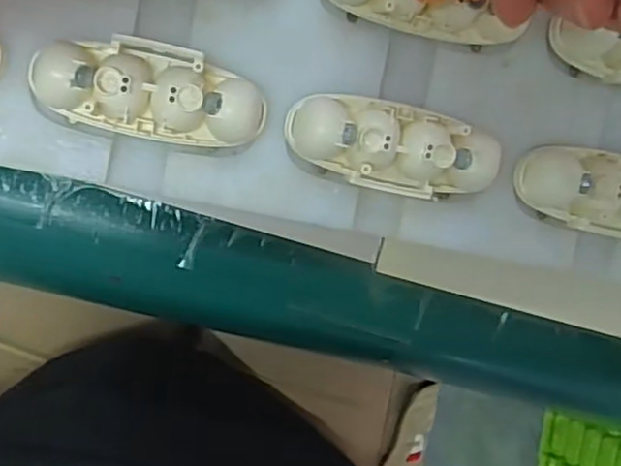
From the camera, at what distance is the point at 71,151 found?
19.0cm

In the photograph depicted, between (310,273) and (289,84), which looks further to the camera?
(310,273)

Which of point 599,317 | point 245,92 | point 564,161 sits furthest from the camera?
point 599,317

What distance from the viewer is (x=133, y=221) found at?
21.6cm

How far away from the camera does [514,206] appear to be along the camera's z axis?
0.22m

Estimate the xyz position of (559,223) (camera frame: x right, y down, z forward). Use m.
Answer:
(0.079, -0.003, 0.221)

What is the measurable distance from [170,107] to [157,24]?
0.094ft

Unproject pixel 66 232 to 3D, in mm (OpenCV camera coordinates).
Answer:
(-77, 0, 213)

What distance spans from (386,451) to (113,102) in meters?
0.29

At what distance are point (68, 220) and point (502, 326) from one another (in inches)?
5.95

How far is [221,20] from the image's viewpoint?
7.64 inches

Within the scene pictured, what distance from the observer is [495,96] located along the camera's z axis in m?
0.21

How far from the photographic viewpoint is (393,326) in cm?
23.6

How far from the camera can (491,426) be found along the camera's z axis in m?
1.17

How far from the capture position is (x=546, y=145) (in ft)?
0.71

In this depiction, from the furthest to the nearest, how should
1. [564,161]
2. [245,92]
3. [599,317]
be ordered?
[599,317]
[564,161]
[245,92]

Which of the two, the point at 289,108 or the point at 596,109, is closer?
the point at 289,108

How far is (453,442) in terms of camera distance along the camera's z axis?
3.744 ft

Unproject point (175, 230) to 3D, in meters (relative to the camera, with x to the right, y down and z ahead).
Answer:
(-0.043, -0.001, 0.219)

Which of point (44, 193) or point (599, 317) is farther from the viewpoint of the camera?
point (599, 317)

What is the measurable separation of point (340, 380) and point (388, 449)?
0.155ft

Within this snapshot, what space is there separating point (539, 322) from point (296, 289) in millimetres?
86

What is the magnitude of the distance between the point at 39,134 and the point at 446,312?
0.469 feet
